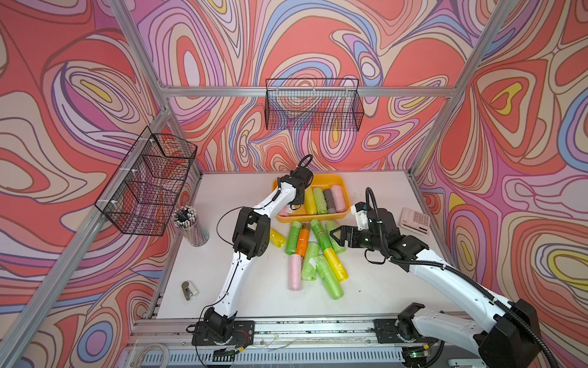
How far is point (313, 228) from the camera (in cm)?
97.1
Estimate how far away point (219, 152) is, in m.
1.153
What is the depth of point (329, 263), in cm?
86.7
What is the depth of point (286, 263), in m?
0.903
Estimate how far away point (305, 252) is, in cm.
89.5
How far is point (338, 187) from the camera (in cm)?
110.2
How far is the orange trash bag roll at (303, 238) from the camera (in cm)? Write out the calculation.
Opposite edges: (299, 255), (307, 222)
Actual size ≈ 14.1 cm
Apparent size = sqrt((307 - 299)^2 + (255 - 222)^2) = 34 px
Focal length ≈ 220 px
Depth = focal length * actual size / apparent size = 220 * 14.1 / 34 = 91.2 cm
